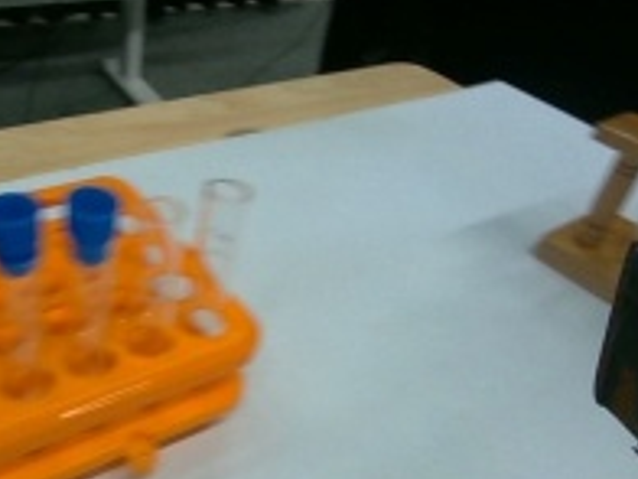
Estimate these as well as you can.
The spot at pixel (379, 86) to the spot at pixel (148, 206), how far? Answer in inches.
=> 15.0 in
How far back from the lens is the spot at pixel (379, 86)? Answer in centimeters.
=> 65.0 cm
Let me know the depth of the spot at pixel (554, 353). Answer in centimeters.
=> 36.7 cm
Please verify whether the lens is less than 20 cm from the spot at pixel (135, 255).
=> nope
